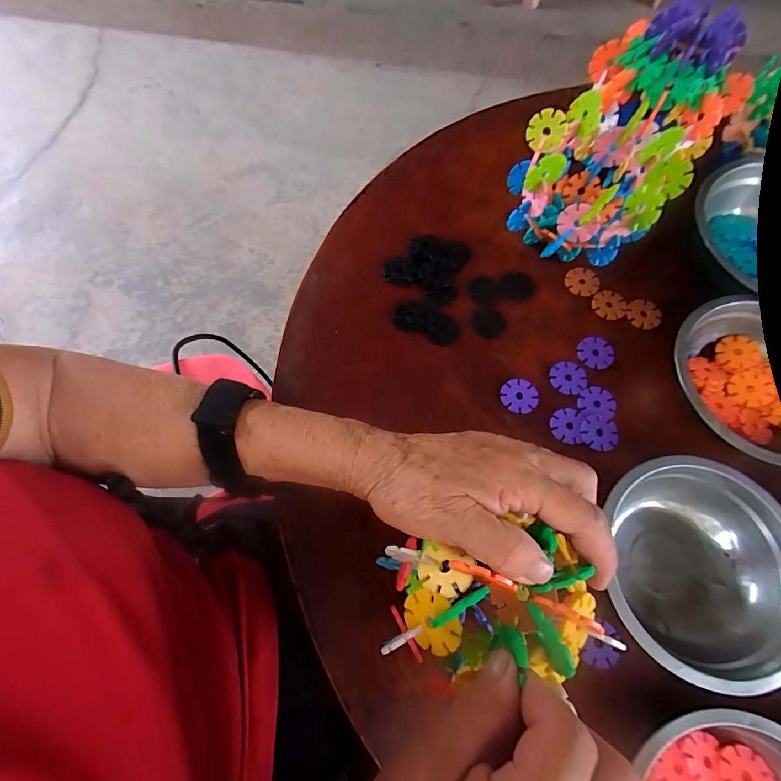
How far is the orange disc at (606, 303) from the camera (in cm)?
36.9
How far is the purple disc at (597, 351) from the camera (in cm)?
35.6
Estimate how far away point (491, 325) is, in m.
0.36
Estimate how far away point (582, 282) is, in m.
0.38
